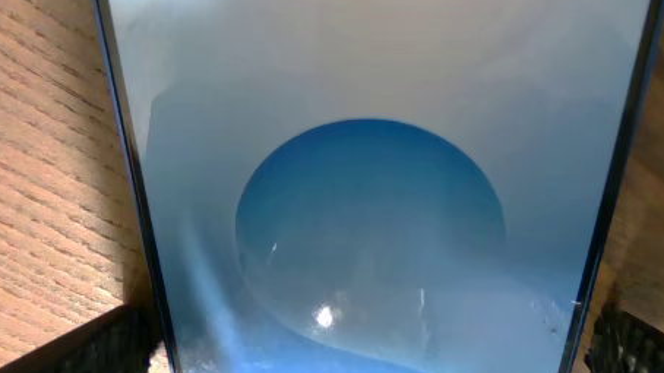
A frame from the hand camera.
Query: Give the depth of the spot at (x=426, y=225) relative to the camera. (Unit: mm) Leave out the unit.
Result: 76
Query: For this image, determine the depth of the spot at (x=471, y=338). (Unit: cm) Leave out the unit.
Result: 8.6
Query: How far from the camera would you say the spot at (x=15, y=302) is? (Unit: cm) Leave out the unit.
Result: 10.2
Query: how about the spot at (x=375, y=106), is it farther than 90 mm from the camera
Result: No
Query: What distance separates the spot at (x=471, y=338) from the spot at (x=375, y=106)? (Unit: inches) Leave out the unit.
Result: 1.9
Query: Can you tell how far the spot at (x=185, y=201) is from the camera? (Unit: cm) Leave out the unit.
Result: 7.8
